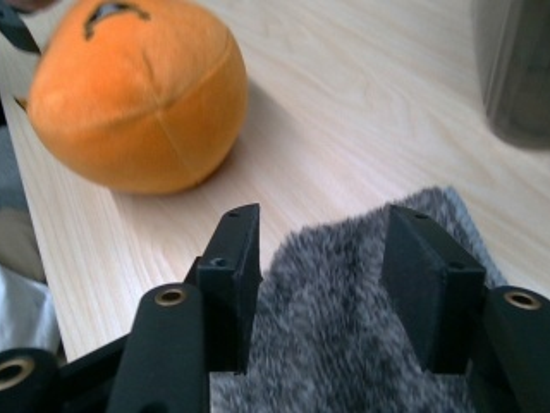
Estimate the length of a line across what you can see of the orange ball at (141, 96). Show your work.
Physical size ≈ 10.9 cm
Edges: (30, 96), (246, 96)
Size in the image = 246 − 30 = 216 px
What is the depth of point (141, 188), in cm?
21.0
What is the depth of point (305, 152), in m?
0.25
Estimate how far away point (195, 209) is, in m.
0.23
